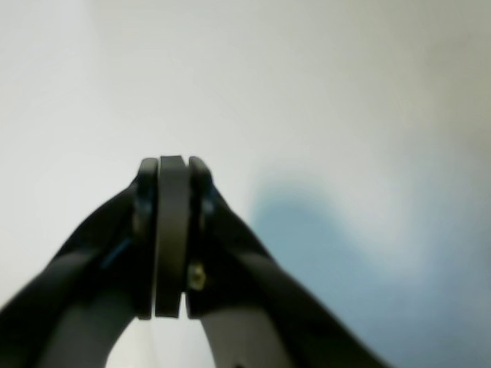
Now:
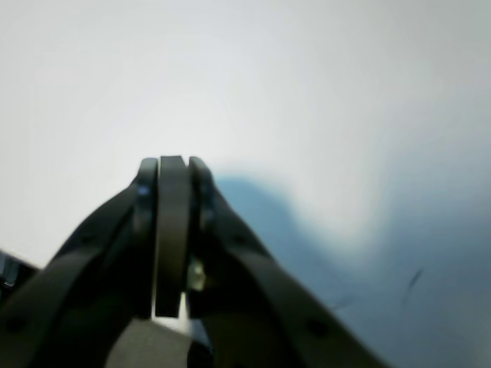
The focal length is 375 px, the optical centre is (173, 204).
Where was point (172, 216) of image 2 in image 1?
moved
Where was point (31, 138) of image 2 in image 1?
out of view
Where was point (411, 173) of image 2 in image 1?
out of view
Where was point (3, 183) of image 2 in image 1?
out of view
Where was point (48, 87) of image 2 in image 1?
out of view
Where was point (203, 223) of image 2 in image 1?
on the gripper
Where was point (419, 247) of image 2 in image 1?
out of view
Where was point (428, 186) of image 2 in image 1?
out of view
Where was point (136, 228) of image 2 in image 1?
on the gripper
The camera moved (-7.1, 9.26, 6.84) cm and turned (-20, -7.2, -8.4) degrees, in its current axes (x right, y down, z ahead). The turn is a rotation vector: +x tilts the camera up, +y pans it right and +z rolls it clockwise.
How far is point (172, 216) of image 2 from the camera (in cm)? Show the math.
In image 1: it moved, so can't triangulate
Depth ≈ 9.3 cm
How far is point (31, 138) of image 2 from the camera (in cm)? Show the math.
In image 1: out of view, so can't triangulate
Depth ≈ 18.0 cm
